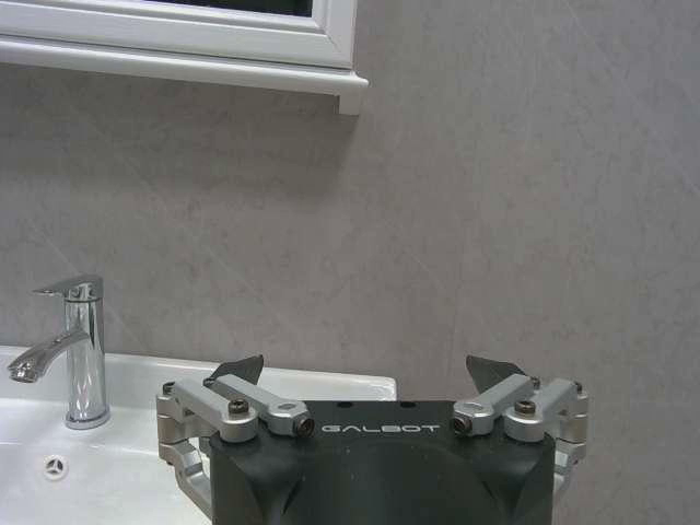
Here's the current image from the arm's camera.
3D dist pixel column 503, row 229 to pixel column 170, row 202	47 cm.
distance from camera to pixel column 636, row 334	63 cm.
real distance pixel column 632, row 353 to pixel column 305, row 129	58 cm.
pixel column 368, row 299–pixel column 636, row 334 distance	40 cm.
measured depth of pixel column 368, row 299	62 cm.
pixel column 503, row 229 observed depth	61 cm.
